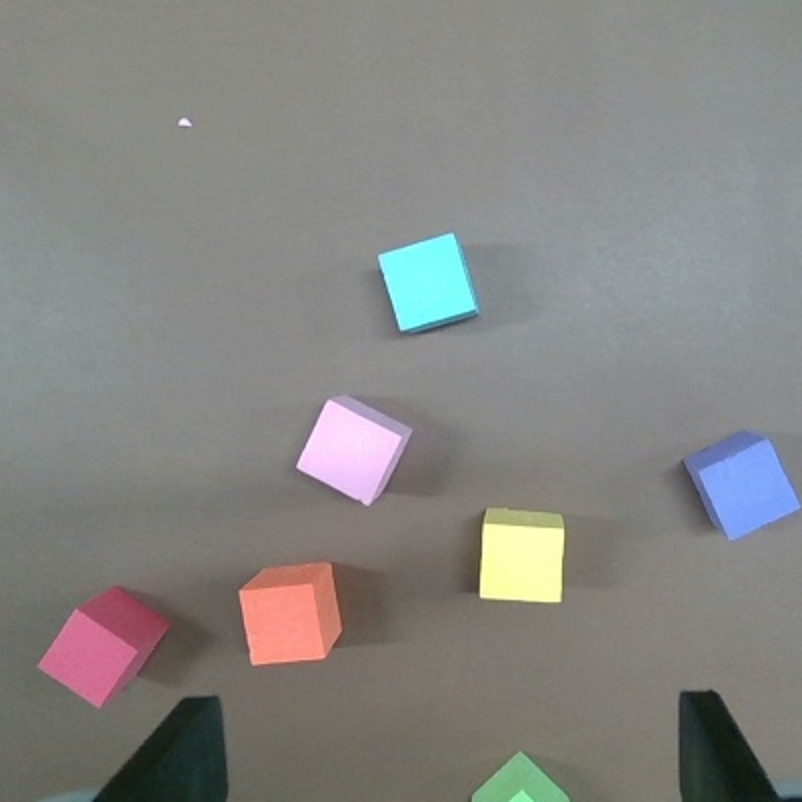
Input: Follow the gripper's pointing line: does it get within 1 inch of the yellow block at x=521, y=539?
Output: No.
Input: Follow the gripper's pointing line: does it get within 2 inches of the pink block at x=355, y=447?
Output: No.
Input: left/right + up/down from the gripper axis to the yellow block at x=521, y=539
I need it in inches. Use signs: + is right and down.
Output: [1.1, 3.1]
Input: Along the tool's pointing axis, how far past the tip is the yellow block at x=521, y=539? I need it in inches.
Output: 16.5
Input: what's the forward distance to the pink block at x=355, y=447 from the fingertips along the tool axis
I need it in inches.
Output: 16.7
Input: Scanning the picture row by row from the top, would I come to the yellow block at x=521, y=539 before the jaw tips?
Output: Yes.
